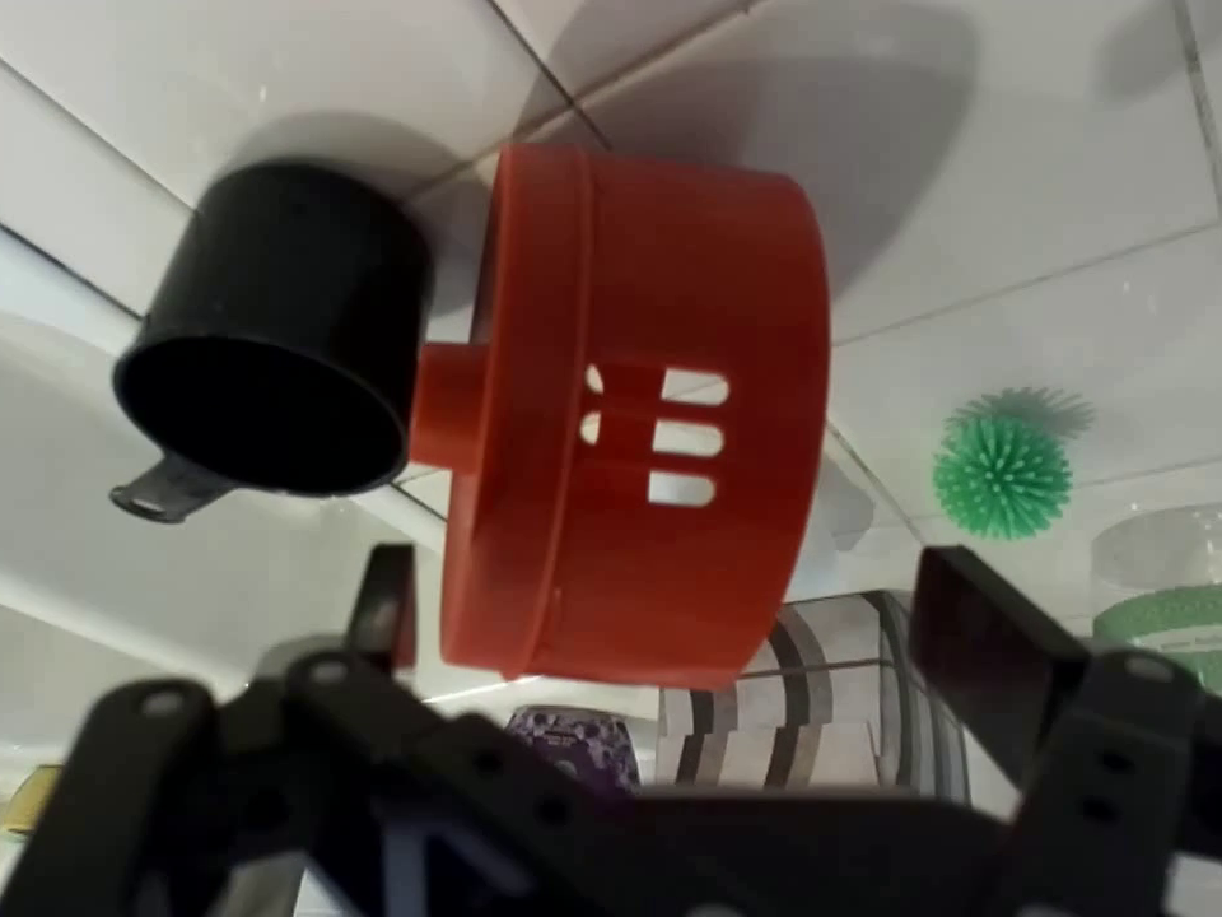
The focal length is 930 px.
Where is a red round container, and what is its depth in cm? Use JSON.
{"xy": [653, 269], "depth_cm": 17.2}
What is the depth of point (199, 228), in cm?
24.5
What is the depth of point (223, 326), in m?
0.21
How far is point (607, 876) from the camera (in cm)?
7.4
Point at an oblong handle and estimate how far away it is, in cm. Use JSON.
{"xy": [178, 488], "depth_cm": 28.7}
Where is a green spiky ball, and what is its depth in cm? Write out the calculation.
Pixel: (998, 462)
Edge pixels: (1001, 417), (1001, 538)
Size in pixels = 538 - 417 = 121 px
True size ≈ 3.8 cm
Distance from the camera = focal length * true size / size in pixels = 930 * 3.8 / 121 = 29.2 cm
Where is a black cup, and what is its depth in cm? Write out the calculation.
Pixel: (264, 373)
Edge pixels: (250, 488), (293, 164)
Size in pixels = sqrt((293 - 250)^2 + (488 - 164)^2) = 327 px
True size ≈ 9.2 cm
Distance from the camera = focal length * true size / size in pixels = 930 * 9.2 / 327 = 26.2 cm
